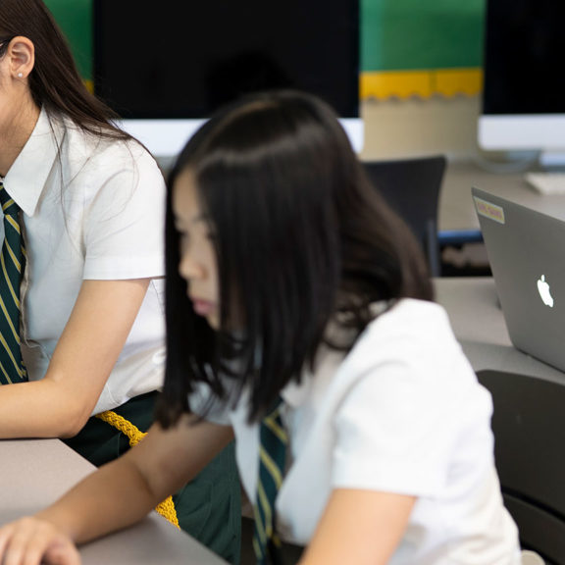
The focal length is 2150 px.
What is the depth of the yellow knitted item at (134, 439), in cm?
353.5
